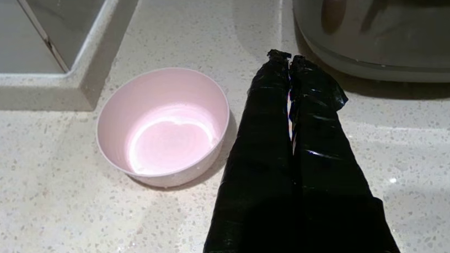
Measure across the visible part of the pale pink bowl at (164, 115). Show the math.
True span ≈ 11.7 cm
Edge pixels: (144, 182), (180, 68)
Span in the image = √((180 - 144)² + (182 - 68)²) = 120 px
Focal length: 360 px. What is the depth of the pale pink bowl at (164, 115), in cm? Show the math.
Depth = focal length × true span / span in the image = 360 × 11.7 / 120 = 35.1 cm
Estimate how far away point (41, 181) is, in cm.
33.9
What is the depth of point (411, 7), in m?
0.283
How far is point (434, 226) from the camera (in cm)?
30.0
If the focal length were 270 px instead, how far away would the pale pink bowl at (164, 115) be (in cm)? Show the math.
Depth = focal length × true span / span in the image = 270 × 11.7 / 120 = 26.3 cm
